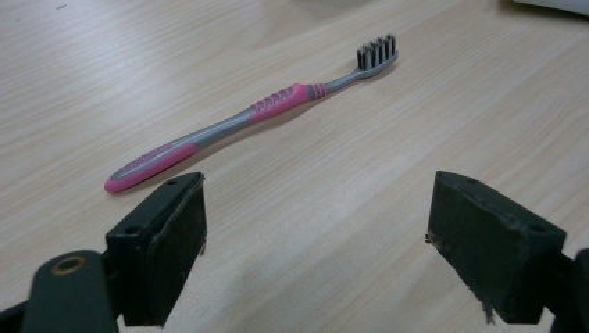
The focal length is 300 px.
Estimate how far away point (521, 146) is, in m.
0.161
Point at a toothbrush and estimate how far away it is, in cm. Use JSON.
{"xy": [257, 115], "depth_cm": 16.5}
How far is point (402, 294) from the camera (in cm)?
12.3
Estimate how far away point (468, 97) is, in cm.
18.1
